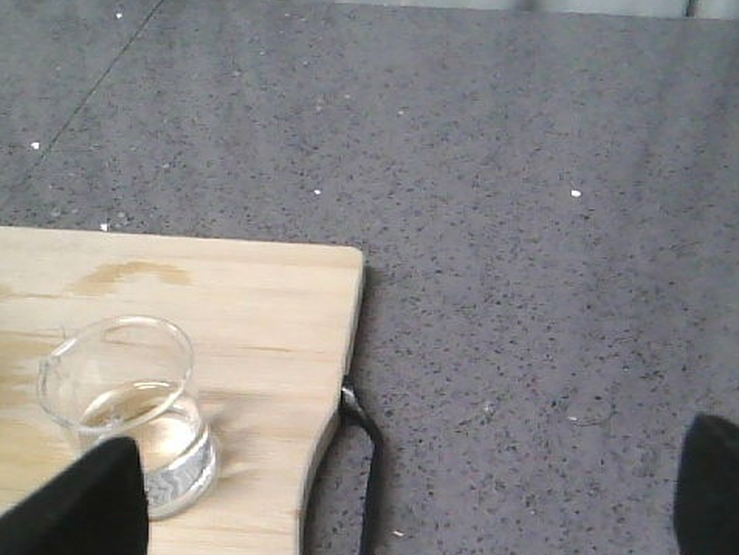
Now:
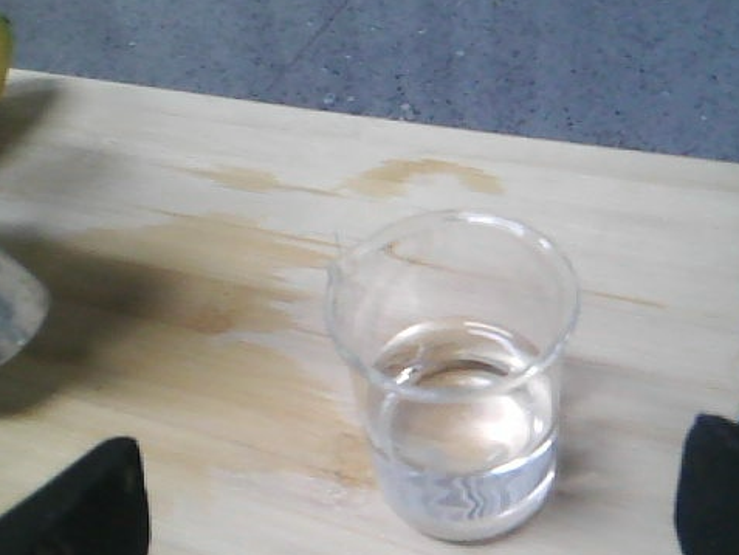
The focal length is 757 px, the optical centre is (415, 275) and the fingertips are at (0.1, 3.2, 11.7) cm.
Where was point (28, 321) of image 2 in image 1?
out of view
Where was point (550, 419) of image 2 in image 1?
[198, 430]
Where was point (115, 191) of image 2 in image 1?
out of view
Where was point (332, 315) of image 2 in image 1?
[42, 394]
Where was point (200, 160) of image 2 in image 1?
out of view
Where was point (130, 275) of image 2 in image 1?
out of view
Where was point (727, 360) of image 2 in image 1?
[327, 379]
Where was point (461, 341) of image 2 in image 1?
[140, 395]
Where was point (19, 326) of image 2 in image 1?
out of view
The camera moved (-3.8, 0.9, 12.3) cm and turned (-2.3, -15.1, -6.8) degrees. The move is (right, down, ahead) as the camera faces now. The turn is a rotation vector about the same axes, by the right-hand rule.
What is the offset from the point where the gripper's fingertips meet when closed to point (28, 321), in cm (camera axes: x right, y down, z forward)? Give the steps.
Same point in image 1: out of view, so can't triangulate
Depth by eye ≈ 20.9 cm
Right of the camera = (x - centre x) * depth / focal length = (28 - 415) * 20.9 / 757 = -10.7 cm
Down from the camera = (y - centre y) * depth / focal length = (321 - 275) * 20.9 / 757 = 1.3 cm
Offset = (right, down, depth) - fingertips = (-10.7, 1.3, 20.9) - (0.1, 3.2, 11.7) = (-10.8, -1.9, 9.2) cm
Would the fingertips close on that exact spot? no
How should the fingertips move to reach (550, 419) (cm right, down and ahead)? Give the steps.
Same point in image 1: (198, 430)
Lens distortion: small
Without the rotation = (198, 430) rotated by (2.3, 15.1, 6.8) degrees = (389, 379)
Disparity in x = 389 - 550 = -161 px
Pixels from centre = 389 - 415 = -26 px
Depth = (focal length * move right - pixels from centre * move ahead) / disparity = (757 * (-3.8) - (-26) * 12.3) / (-161) = (-2876.6 - (-319.8)) / (-161) = -2556.8 / (-161) = 15.9 cm
Right of the camera = (x - centre x) * depth / focal length = (550 - 415) * 15.9 / 757 = 2.8 cm
Down from the camera = (y - centre y) * depth / focal length = (419 - 275) * 15.9 / 757 = 3.0 cm
Offset = (right, down, depth) - fingertips = (2.8, 3.0, 15.9) - (0.1, 3.2, 11.7) = (2.7, -0.2, 4.2) cm
Would the fingertips close on that exact spot? no
